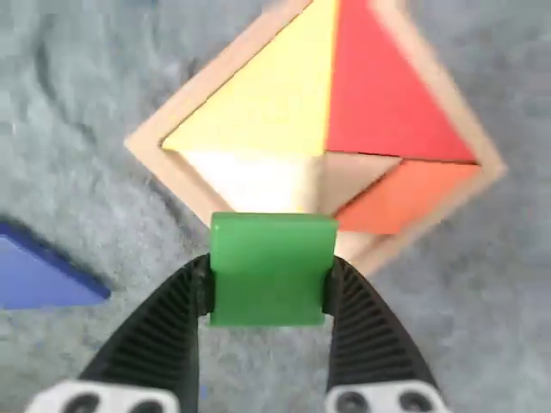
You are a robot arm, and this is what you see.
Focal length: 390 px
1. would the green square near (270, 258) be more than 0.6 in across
yep
